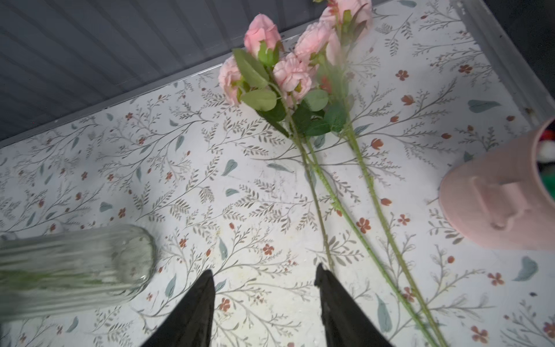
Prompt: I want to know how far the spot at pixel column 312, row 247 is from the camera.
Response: 25.4 cm

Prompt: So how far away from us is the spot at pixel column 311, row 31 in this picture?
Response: 25.7 cm

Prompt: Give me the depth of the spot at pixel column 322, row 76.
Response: 26.9 cm

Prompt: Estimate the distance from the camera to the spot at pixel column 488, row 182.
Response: 16.0 cm

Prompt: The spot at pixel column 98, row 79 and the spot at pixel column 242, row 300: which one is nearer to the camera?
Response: the spot at pixel column 242, row 300

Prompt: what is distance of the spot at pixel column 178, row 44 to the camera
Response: 36.5 cm

